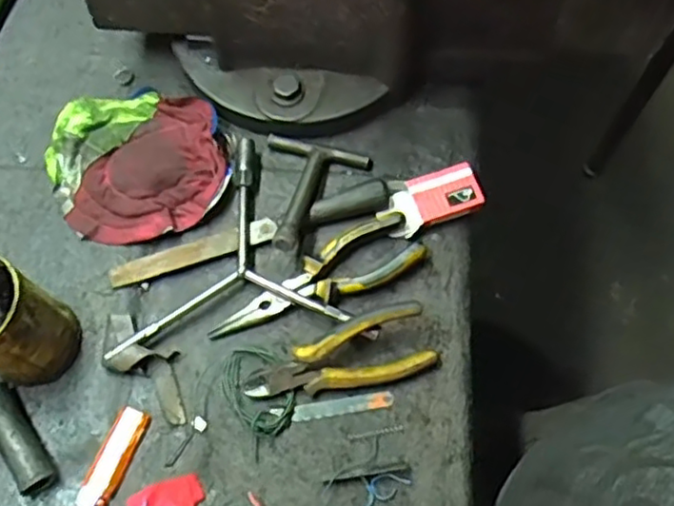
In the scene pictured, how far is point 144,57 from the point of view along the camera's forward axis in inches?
27.12

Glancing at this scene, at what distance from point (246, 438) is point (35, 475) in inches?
6.28

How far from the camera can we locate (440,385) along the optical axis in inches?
21.86

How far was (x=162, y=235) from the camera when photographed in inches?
23.65

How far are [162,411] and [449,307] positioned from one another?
0.259m

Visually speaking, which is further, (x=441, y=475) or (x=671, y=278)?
(x=671, y=278)

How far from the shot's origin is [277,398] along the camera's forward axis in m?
0.550

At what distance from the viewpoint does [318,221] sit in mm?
599

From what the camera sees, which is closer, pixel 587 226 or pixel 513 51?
pixel 513 51

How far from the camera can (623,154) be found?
1460mm

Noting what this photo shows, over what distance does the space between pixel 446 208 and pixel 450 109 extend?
0.117 m

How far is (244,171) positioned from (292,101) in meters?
0.081

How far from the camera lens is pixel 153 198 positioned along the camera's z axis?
0.601 metres

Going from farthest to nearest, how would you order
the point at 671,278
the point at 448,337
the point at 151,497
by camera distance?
the point at 671,278
the point at 448,337
the point at 151,497

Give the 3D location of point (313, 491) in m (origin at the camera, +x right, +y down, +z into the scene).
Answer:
(-0.019, 0.189, 0.527)

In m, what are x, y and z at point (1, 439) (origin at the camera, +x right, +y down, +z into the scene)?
(-0.259, 0.144, 0.511)

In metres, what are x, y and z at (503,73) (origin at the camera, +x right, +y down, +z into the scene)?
(0.164, -0.177, 0.654)

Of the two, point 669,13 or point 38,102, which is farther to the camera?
point 38,102

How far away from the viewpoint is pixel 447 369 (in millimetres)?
558

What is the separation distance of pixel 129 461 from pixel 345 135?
35.0 centimetres

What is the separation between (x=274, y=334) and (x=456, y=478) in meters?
0.191

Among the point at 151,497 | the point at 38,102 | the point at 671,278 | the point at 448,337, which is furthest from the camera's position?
the point at 671,278

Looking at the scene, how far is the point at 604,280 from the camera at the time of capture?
1427 mm
